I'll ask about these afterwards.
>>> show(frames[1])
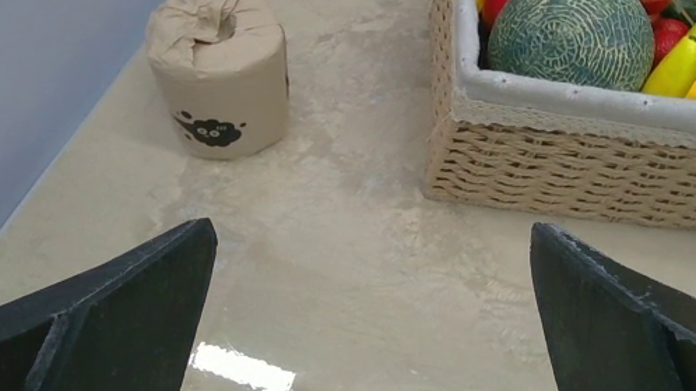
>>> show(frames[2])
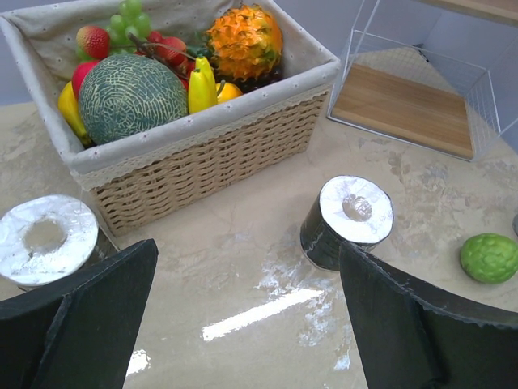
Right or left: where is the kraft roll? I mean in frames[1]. Left.
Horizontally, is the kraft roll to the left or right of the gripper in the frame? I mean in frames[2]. Right.
